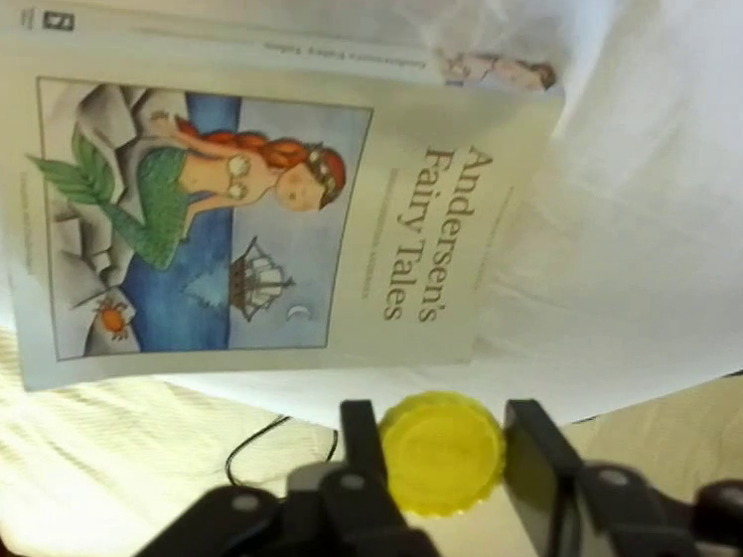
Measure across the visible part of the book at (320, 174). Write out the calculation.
Real size: about 20.2 cm
Opposite edges: (1, 193), (538, 162)
Size in the image = sqrt((538 - 1)^2 + (193 - 162)^2) = 538 px
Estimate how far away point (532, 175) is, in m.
0.29
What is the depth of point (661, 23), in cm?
29.1
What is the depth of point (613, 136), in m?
0.31
